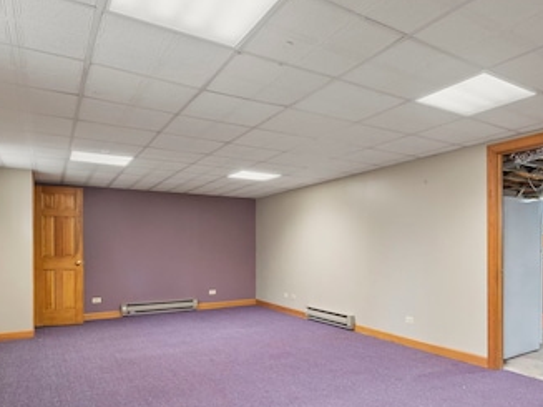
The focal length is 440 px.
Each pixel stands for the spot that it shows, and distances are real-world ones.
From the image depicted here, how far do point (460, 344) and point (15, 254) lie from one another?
615cm

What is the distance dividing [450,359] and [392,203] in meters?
2.21

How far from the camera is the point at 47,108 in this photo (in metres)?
3.98

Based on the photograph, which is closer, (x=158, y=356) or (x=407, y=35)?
(x=407, y=35)

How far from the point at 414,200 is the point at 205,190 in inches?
176

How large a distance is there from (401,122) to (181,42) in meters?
2.04

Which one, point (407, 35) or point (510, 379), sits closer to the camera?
point (407, 35)

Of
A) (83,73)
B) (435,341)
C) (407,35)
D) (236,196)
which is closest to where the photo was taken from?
(407,35)

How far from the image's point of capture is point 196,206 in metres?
9.44

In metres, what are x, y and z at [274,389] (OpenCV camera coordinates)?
(0.05, 1.71, 3.92)

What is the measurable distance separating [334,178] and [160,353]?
360 cm

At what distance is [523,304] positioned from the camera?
15.4 ft

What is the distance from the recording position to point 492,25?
217 centimetres

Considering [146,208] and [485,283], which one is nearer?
[485,283]

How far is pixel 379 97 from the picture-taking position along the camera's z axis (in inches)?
129

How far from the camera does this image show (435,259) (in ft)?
16.5

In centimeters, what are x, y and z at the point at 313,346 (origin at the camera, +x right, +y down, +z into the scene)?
(57, 187, 555)

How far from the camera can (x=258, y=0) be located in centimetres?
219

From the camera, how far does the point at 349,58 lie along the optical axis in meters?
2.66

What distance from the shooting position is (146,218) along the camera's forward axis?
904 centimetres

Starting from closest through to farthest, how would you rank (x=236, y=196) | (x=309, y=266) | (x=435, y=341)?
(x=435, y=341) < (x=309, y=266) < (x=236, y=196)

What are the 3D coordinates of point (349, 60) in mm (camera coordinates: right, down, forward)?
(491, -840, 2688)

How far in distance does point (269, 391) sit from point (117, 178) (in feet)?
15.9
